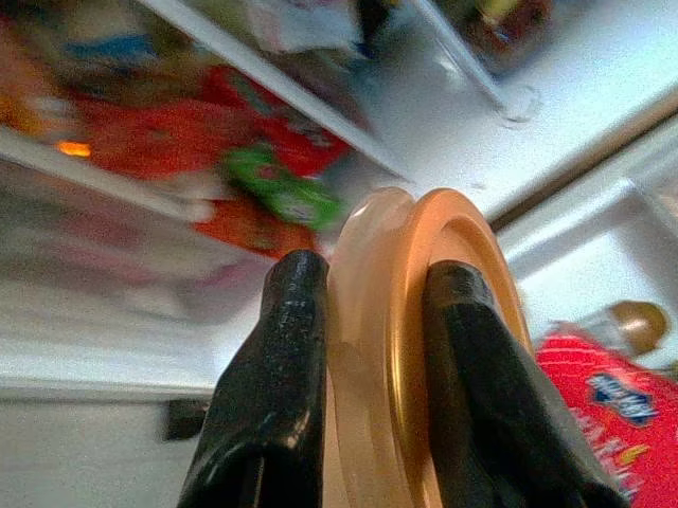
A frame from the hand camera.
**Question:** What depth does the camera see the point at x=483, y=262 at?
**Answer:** 16.1 cm.

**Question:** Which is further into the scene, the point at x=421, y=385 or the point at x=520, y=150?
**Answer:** The point at x=520, y=150.

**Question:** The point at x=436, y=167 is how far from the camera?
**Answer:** 56.2 cm.

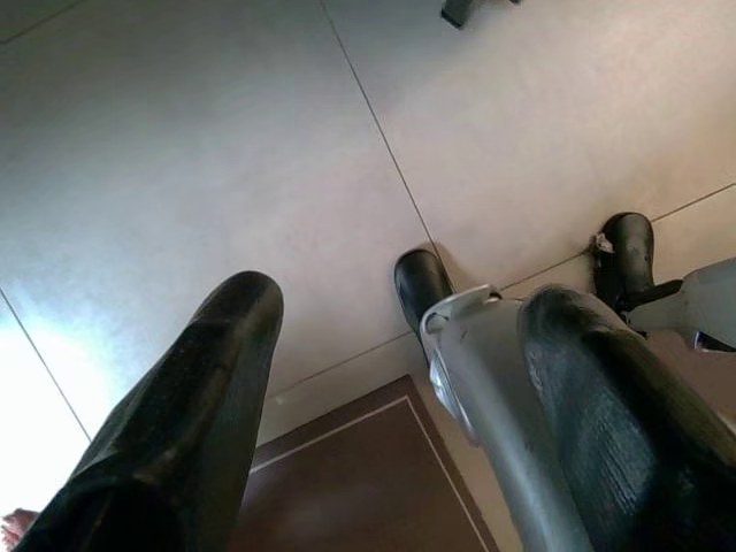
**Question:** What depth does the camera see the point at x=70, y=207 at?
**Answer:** 63.4 cm.

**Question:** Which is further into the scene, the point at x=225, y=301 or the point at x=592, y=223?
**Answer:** The point at x=592, y=223.

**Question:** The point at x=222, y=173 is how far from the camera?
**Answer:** 62.4 cm.

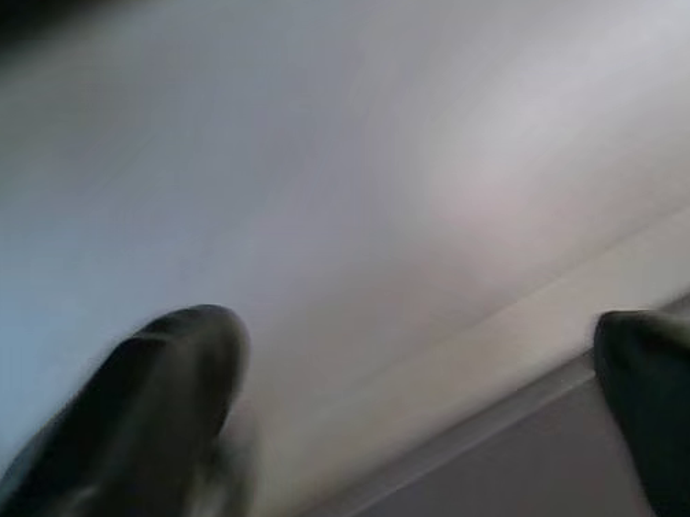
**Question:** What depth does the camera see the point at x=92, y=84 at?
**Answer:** 71.4 cm.

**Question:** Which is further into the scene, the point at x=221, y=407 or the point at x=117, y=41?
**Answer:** The point at x=117, y=41.

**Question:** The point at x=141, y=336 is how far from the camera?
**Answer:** 7.6 cm.

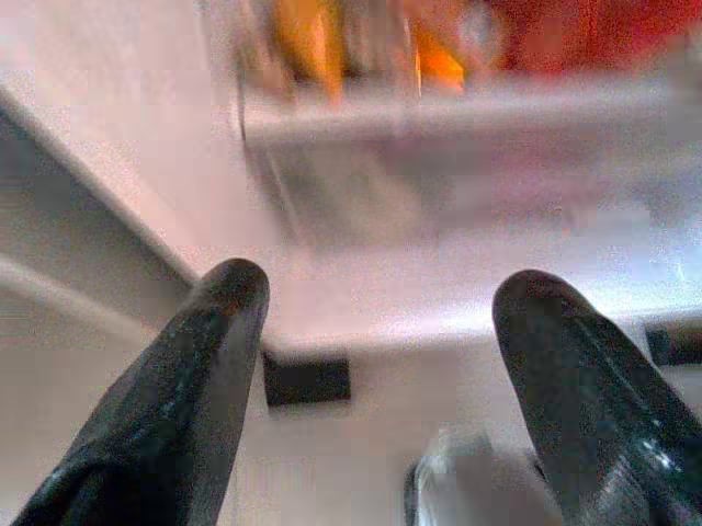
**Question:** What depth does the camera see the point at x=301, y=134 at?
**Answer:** 34.7 cm.

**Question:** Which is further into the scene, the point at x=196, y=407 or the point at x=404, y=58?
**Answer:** The point at x=404, y=58.

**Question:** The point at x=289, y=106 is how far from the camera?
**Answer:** 34.2 cm.

